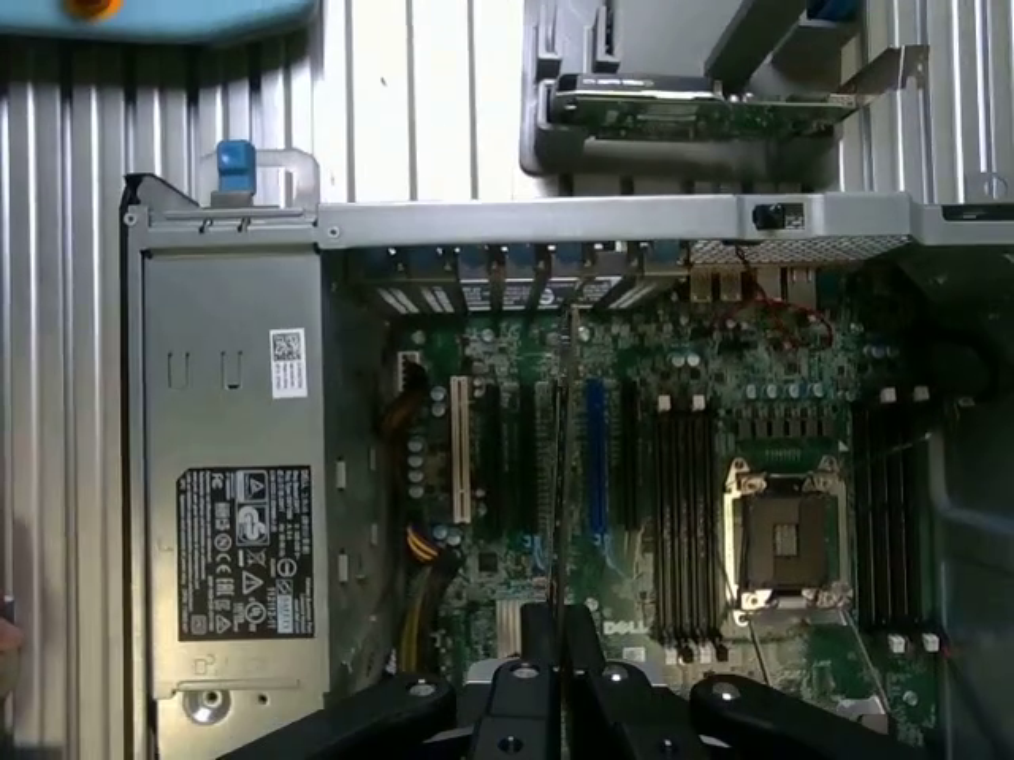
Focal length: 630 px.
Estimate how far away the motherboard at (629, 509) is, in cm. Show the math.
Actual size ≈ 31.9 cm
Opposite edges: (407, 513), (923, 504)
Size in pixels = √((923 − 407)² + (513 − 504)²) = 516 px
Distance = focal length × actual size ÷ size in pixels = 630 × 31.9 ÷ 516 = 38.9 cm
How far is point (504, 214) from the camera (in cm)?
23.1
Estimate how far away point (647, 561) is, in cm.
38.1
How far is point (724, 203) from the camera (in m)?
0.233
